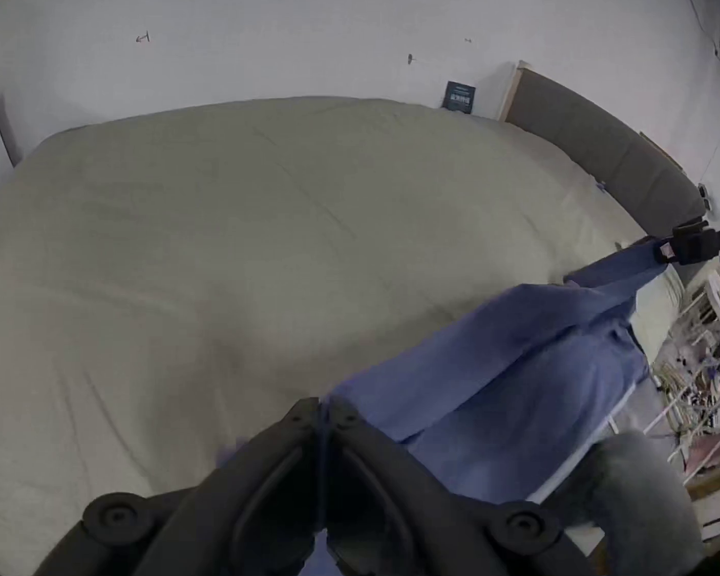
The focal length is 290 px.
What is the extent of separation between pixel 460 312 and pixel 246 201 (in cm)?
33.4

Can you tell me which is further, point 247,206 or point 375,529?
point 247,206

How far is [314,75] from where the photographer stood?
0.844 metres

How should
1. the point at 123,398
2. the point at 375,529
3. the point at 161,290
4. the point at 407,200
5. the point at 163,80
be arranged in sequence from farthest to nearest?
the point at 163,80, the point at 407,200, the point at 161,290, the point at 123,398, the point at 375,529

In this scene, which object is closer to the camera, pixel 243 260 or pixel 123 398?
pixel 123 398

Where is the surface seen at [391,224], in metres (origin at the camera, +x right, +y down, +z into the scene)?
(0.048, -0.094, 0.423)

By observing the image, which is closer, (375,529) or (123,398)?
(375,529)

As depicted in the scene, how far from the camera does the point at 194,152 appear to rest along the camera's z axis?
477 mm

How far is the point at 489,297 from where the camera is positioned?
14.55 inches

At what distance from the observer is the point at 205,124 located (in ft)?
1.916

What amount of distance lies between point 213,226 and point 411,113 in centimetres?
82.8

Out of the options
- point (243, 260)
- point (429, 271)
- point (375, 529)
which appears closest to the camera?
point (375, 529)

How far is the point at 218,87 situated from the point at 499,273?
3.273ft

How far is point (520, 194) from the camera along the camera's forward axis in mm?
611

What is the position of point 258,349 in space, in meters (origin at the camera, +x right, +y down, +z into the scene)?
(-0.096, 0.060, 0.262)

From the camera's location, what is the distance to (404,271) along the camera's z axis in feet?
1.204

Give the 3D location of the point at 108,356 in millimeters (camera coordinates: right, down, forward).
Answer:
(-250, 72, 213)

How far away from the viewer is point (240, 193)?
1.335 ft

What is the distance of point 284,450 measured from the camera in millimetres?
73

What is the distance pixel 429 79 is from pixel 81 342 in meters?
1.368

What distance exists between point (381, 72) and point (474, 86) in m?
0.491

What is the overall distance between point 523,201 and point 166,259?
698 millimetres

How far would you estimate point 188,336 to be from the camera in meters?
0.251
